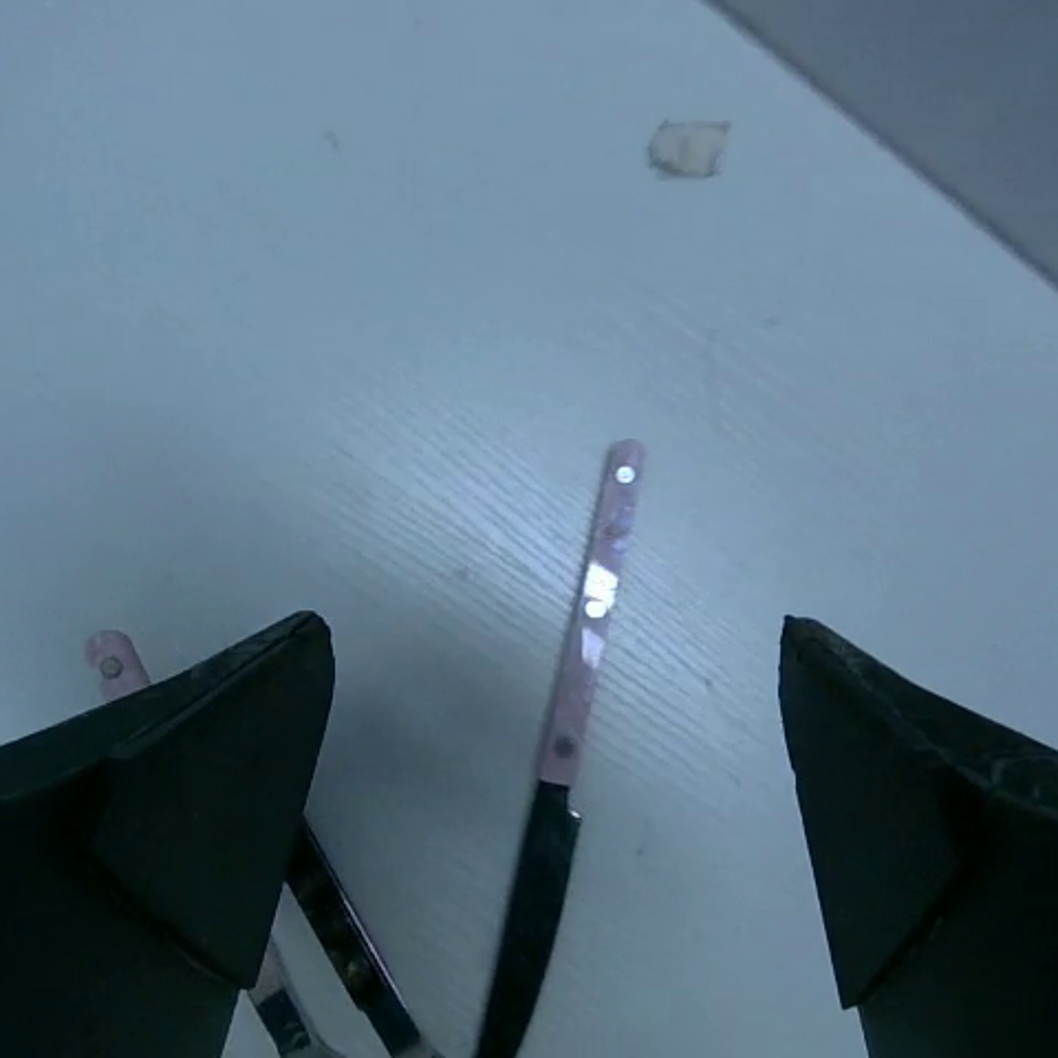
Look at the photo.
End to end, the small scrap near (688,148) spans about 0.028 metres.
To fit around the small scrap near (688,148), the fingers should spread 0.020 metres.
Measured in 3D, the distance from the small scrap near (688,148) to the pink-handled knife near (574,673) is 0.186 metres.
